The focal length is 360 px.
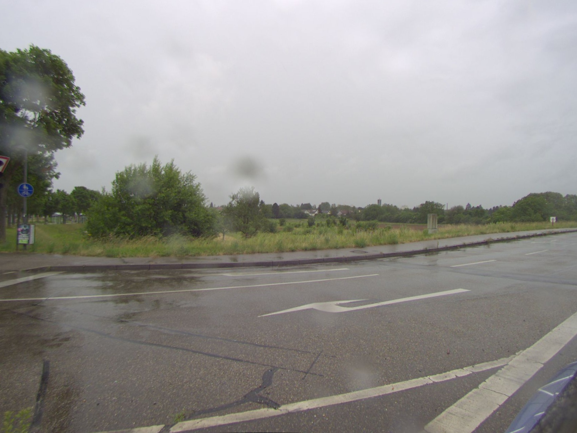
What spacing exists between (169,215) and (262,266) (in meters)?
11.1

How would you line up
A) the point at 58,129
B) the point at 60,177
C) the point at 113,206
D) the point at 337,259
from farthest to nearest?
the point at 113,206 → the point at 60,177 → the point at 58,129 → the point at 337,259

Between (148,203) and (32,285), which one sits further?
(148,203)

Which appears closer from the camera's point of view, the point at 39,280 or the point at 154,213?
the point at 39,280

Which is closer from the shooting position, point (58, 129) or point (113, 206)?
point (58, 129)

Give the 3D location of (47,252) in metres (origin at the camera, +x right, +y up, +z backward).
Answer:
(-10.36, -1.47, -14.69)

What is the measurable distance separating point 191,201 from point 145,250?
8.84 m

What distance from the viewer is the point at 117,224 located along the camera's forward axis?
787 inches

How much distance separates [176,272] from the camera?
403 inches

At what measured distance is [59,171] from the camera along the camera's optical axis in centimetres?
2046

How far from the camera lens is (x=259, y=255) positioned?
43.6 ft

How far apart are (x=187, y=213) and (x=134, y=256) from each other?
832 cm

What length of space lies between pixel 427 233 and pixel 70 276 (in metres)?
18.9

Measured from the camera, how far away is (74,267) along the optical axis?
1062 centimetres

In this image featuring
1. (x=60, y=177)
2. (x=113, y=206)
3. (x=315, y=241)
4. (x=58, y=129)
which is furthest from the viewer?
(x=113, y=206)

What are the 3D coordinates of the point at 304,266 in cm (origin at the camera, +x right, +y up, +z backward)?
(50, -159, -1209)

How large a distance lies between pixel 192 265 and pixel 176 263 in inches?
19.9

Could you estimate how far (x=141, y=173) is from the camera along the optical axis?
75.9 ft

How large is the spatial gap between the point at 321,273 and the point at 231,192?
130ft

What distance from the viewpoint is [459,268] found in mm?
10697

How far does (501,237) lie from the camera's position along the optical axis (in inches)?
900

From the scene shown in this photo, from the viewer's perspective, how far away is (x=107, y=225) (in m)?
20.2

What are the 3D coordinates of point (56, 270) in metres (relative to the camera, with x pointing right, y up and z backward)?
(-7.12, -1.58, -10.53)
